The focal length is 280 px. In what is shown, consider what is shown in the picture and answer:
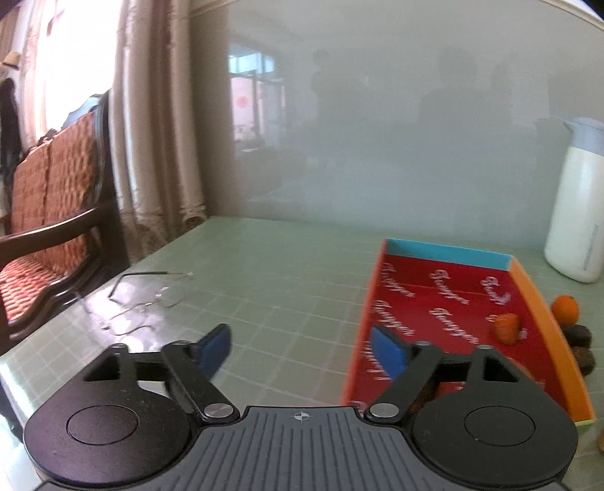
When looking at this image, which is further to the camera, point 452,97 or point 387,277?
point 452,97

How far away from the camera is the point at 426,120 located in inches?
16.50

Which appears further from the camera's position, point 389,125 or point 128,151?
point 128,151

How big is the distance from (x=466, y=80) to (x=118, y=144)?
0.704 metres

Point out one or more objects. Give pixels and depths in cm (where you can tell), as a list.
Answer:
- red-lined box [446, 302]: 29.1 cm
- curtain [159, 125]: 52.4 cm
- patterned cushion [49, 212]

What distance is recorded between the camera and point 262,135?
54.5 cm

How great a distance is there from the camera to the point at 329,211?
560 millimetres

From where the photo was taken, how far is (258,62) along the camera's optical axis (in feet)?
1.566

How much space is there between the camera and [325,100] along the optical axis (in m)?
0.471

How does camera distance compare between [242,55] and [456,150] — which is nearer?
[456,150]

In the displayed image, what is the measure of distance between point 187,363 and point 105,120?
0.767 meters

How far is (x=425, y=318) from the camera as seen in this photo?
269 millimetres

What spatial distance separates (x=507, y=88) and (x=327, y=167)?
0.391 meters

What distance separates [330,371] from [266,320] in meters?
0.091

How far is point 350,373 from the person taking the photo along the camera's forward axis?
5.70 inches

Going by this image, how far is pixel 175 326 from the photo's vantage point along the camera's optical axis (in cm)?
26.8

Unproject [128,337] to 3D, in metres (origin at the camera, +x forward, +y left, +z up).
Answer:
(0.248, 0.182, -0.080)

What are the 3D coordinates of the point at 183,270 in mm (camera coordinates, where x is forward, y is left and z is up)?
(382, 171, -13)
